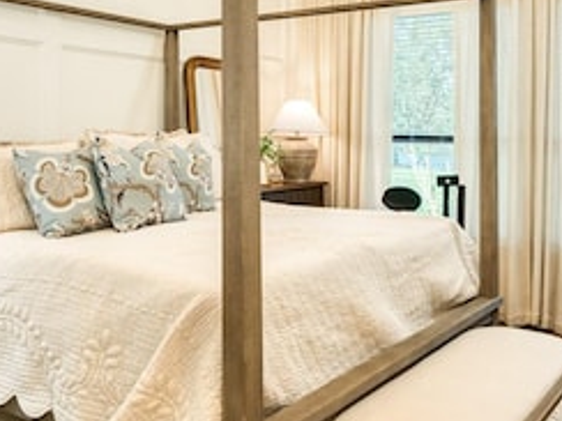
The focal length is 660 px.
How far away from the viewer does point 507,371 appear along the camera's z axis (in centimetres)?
203

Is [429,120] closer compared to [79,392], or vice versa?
[79,392]

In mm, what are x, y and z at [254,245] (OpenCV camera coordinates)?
(-56, 72, 1533)

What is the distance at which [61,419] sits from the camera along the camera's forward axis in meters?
1.88

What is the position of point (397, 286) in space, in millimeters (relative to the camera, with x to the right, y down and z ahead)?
(420, 259, 2347)

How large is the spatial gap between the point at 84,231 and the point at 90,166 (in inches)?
11.8

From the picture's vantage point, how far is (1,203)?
266 centimetres

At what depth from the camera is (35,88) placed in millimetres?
3474

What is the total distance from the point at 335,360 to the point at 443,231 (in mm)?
962

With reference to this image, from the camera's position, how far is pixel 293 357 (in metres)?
1.83

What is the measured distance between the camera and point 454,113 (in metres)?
4.25

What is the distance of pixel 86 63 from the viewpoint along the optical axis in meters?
3.70

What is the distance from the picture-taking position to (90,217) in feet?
8.66

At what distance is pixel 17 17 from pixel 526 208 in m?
3.06

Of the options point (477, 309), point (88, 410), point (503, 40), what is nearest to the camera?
point (88, 410)

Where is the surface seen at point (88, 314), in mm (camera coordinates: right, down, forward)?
(-519, 272, 1873)

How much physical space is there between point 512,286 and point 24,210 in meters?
2.86

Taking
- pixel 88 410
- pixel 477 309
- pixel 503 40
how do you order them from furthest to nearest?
pixel 503 40 > pixel 477 309 > pixel 88 410

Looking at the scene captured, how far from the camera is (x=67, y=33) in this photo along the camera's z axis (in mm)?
3581

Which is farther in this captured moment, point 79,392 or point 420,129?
point 420,129

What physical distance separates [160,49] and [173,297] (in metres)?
2.71

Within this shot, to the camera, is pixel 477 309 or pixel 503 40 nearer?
pixel 477 309

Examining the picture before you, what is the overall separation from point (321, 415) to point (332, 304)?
0.34 metres
